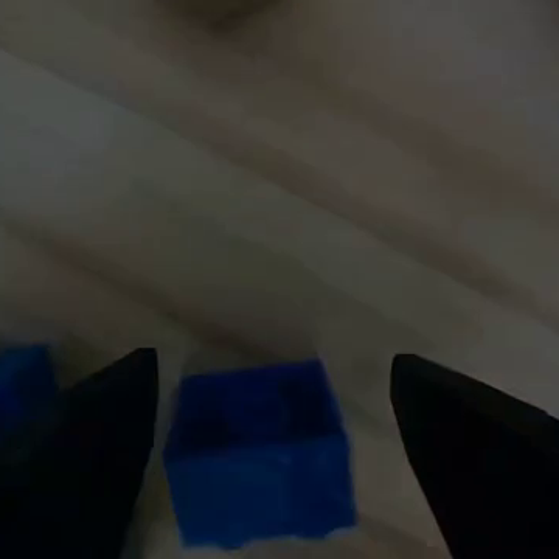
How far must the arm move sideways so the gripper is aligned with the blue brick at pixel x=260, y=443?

Left 0.6 centimeters

